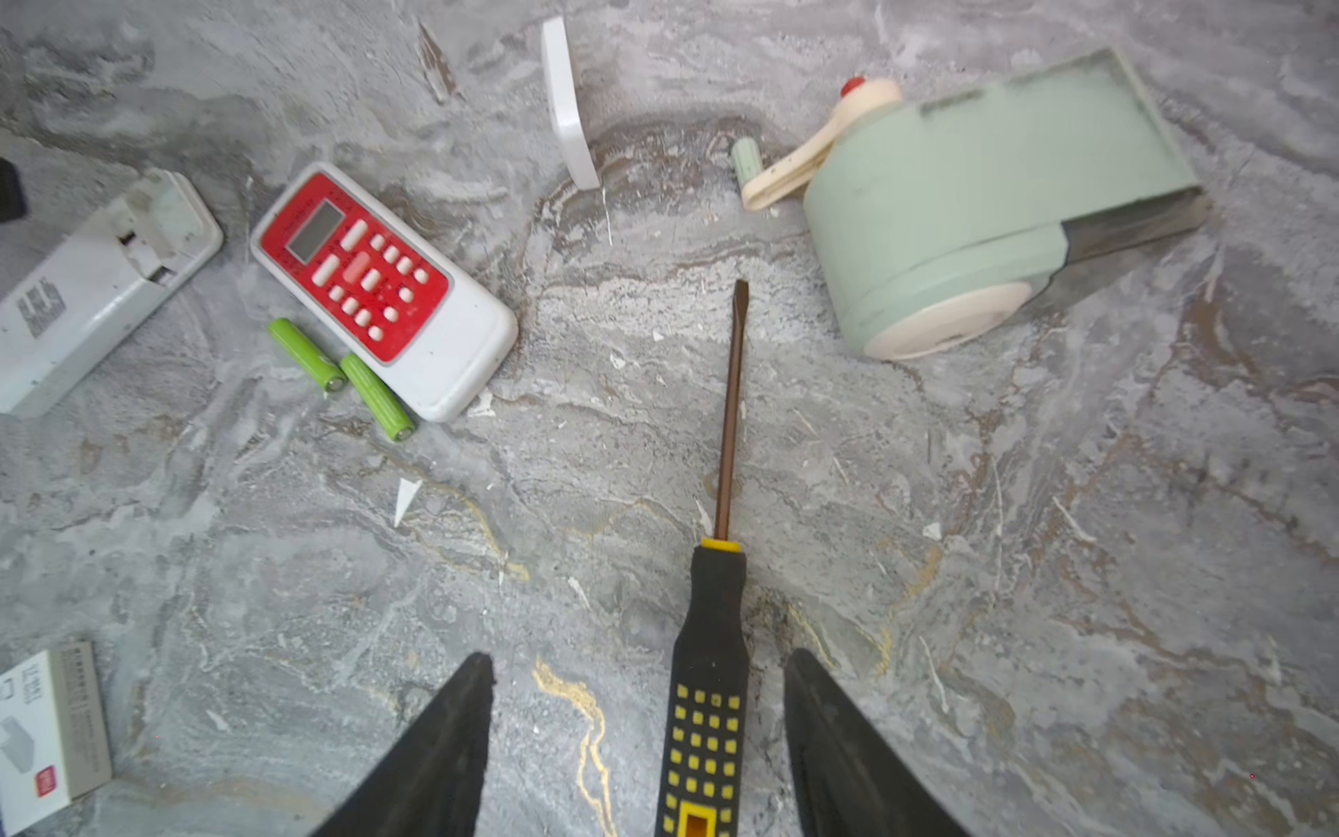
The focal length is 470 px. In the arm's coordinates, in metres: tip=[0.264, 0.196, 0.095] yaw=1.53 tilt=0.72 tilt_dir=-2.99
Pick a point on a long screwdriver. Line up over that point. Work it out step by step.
Long screwdriver: at (708, 669)
Going straight down, the gripper lands at: (669, 611)
Gap right in the image ~ 0.014 m
Gap up in the image ~ -0.012 m
Image right, in the arm's axes = (cos(yaw), sin(yaw)) = (cos(1.53), sin(1.53)) = (0.041, 0.999)
Image up, in the arm's axes = (-sin(yaw), cos(yaw)) = (-0.999, 0.041)
Move = gap right * image right + gap up * image up = 0.014 * (0.041, 0.999) + (-0.012) * (-0.999, 0.041) = (0.013, 0.013) m
New position = tip + move = (0.264, 0.196) + (0.013, 0.013) = (0.277, 0.209) m
Length of the move = sqrt(0.013**2 + 0.013**2) = 0.018 m
Lined up before the move (within 0.02 m)? 0.018 < 0.02, so yes
